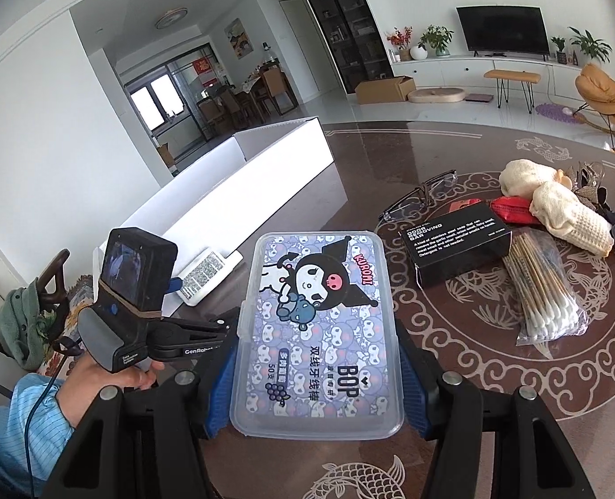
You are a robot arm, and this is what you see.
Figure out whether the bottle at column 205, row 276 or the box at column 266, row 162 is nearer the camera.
The bottle
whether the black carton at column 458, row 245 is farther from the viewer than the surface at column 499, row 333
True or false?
True
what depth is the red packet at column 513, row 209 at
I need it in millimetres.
237 millimetres
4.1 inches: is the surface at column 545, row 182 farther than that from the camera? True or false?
True
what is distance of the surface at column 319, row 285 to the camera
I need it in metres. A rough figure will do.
0.11 metres
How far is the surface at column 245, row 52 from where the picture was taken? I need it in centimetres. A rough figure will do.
411 centimetres
